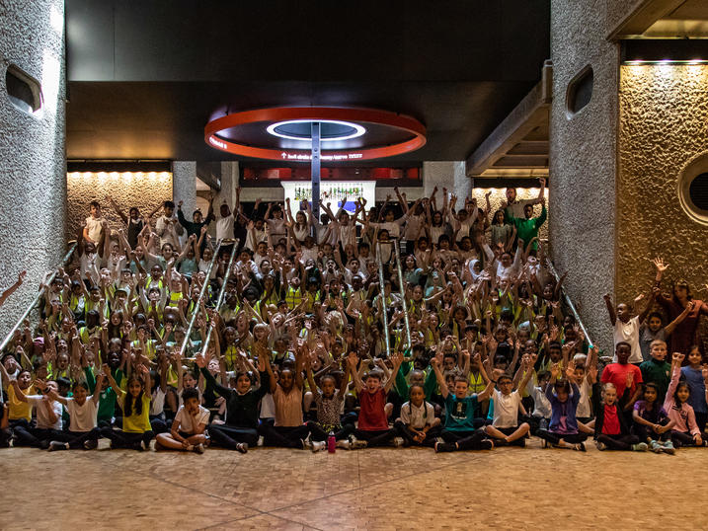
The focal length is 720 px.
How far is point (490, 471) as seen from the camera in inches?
268

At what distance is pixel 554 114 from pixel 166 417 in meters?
7.79

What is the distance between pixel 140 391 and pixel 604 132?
22.9 feet

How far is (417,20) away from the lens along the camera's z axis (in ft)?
40.0

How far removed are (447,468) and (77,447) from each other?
4.13 m

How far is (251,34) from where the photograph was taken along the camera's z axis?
12279mm

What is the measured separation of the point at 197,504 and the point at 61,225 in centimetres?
851

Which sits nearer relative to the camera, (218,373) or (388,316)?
(218,373)

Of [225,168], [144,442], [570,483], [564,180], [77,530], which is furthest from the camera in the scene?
[225,168]

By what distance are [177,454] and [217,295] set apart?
437 cm

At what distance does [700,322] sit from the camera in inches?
369

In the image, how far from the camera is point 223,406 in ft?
29.1

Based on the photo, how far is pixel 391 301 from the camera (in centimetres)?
1135

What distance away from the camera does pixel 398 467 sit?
700 centimetres

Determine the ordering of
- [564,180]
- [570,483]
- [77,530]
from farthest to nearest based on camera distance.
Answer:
[564,180] > [570,483] > [77,530]

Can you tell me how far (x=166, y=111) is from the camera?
47.1 feet

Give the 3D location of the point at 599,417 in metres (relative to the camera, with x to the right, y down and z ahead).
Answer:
(2.75, 1.71, 7.98)

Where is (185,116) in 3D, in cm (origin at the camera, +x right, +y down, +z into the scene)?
(-349, -307, 1486)

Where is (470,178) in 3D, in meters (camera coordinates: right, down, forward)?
(3.32, -2.49, 20.40)

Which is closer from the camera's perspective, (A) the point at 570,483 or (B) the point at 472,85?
(A) the point at 570,483

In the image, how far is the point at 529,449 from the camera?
7.88 meters

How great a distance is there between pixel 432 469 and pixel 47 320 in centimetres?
653

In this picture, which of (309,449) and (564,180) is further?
(564,180)
